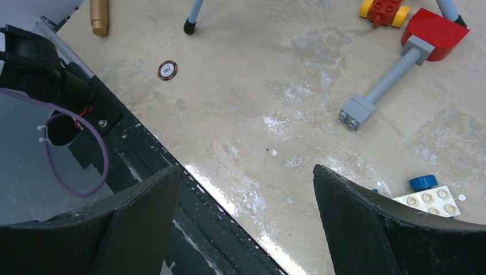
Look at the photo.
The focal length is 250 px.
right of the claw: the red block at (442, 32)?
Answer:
yep
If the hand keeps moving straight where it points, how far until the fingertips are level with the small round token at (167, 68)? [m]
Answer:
0.321 m
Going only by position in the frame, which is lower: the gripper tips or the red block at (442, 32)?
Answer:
the gripper tips
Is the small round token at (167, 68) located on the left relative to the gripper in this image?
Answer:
yep
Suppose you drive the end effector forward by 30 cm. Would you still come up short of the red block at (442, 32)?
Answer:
nope
